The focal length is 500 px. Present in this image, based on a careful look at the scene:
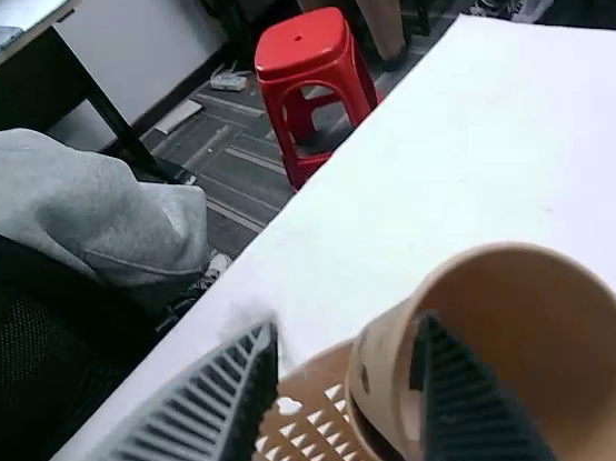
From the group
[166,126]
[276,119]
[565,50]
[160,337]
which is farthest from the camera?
[166,126]

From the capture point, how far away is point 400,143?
532mm

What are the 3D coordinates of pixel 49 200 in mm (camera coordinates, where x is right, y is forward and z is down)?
(-230, 448, -27)

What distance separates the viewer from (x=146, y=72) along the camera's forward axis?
2.079 m

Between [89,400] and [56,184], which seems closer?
[56,184]

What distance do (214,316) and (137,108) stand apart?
183.6cm

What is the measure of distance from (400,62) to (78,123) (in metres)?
1.197

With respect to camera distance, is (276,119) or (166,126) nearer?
(276,119)

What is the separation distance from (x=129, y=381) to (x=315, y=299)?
0.192 m

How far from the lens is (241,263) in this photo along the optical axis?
20.12 inches

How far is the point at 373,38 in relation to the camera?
5.724 ft

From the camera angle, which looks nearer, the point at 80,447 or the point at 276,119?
the point at 80,447

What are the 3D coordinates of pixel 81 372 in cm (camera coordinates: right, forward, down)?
(-24.0, 53.1, 15.1)

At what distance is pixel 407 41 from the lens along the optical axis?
6.110 ft

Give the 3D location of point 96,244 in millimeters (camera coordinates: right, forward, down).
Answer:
(-207, 492, 14)

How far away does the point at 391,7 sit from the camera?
1636 millimetres

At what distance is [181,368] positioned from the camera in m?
0.459

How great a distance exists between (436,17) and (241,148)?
884 mm

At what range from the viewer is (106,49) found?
6.350 feet

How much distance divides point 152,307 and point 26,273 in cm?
19.7

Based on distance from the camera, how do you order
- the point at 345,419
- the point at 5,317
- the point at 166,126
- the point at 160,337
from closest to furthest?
the point at 345,419 < the point at 5,317 < the point at 160,337 < the point at 166,126

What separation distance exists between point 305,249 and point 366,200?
7.9cm

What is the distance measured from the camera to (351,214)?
0.496 metres
